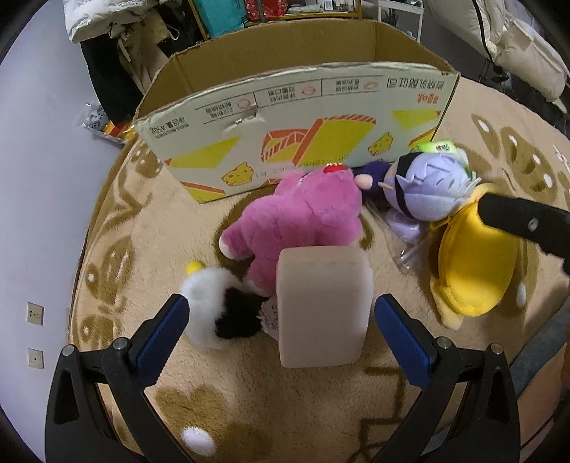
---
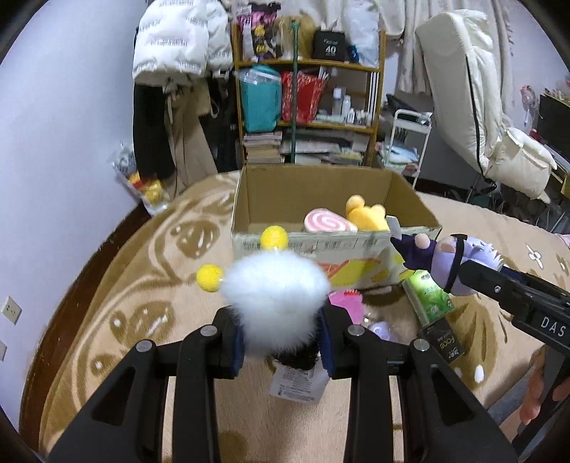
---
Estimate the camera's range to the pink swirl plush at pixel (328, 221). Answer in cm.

30.0 cm

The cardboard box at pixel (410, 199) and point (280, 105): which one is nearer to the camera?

The cardboard box at pixel (410, 199)

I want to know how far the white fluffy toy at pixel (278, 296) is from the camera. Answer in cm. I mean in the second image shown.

8.7 cm

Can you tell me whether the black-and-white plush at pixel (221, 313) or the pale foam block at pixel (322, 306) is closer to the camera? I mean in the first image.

The pale foam block

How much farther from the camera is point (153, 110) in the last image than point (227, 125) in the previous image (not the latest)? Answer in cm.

60.7 cm

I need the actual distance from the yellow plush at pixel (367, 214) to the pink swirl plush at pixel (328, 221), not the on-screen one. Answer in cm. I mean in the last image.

5.6 cm

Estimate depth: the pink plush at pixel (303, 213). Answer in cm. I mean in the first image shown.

15.0 cm

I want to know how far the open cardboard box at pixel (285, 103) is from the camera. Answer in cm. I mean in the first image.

12.1 cm

